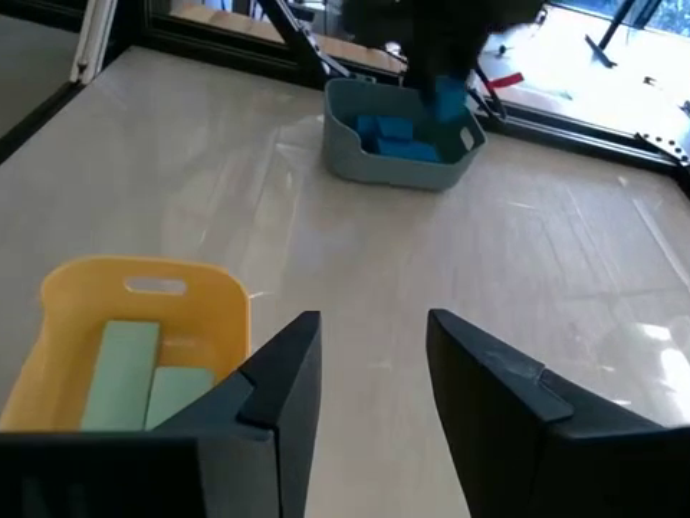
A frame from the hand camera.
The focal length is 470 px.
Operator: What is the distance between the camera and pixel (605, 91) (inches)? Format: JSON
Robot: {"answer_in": 125.7}
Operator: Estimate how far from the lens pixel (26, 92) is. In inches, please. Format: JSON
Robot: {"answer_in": 17.8}
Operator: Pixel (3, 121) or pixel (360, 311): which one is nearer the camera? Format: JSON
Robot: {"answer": "pixel (360, 311)"}
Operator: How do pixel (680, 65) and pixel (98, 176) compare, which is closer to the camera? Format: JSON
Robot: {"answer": "pixel (98, 176)"}
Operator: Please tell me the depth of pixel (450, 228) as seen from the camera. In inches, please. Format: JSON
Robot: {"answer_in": 17.3}
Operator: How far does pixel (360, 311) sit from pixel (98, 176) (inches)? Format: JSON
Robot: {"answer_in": 9.5}
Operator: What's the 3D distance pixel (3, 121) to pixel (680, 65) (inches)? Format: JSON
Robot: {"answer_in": 189.1}
